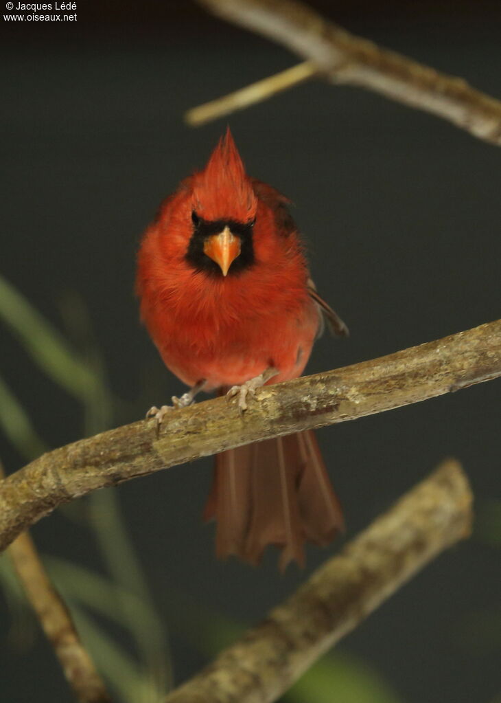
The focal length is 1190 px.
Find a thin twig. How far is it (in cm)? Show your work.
Position in the image: (250, 93)
Edges: (186, 120), (315, 67)
Span in pixels = √((315 - 186)² + (120 - 67)²) = 139 px
Physical span ≈ 6.2 cm
Distance from the camera = focal length · physical span / span in pixels = 1190 · 6.2 / 139 = 53.1 cm
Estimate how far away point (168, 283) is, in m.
0.65
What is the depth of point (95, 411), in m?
0.80
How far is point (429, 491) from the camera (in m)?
0.79
